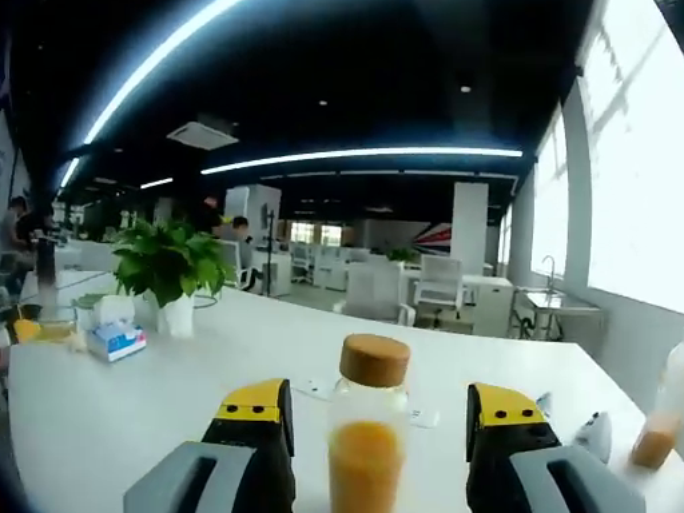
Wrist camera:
the spot at pixel (624, 259) distance from lens - 93 cm
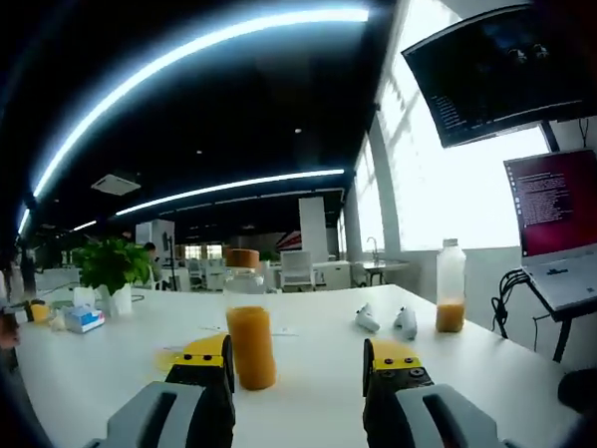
the spot at pixel (446, 172) distance from lens - 109 cm
